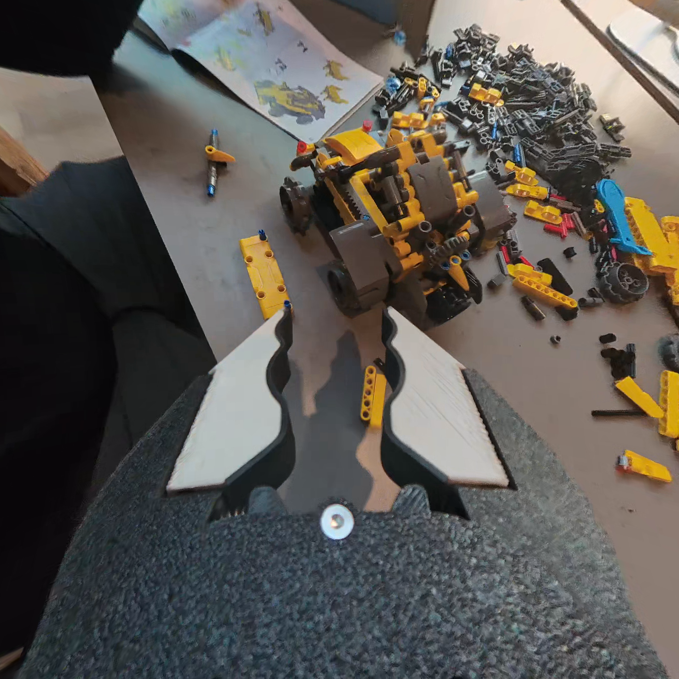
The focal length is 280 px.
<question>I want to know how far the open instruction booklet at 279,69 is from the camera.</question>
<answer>Somewhere near 29.2 centimetres.</answer>
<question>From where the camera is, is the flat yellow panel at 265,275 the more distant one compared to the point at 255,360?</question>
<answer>yes</answer>
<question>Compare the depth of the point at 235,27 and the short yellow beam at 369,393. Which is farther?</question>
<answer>That would be the point at 235,27.</answer>
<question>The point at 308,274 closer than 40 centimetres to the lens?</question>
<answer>yes</answer>
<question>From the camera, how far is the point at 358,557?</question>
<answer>The depth is 4.7 centimetres.</answer>
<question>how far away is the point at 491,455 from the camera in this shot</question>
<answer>The point at 491,455 sits about 6.8 centimetres away.</answer>
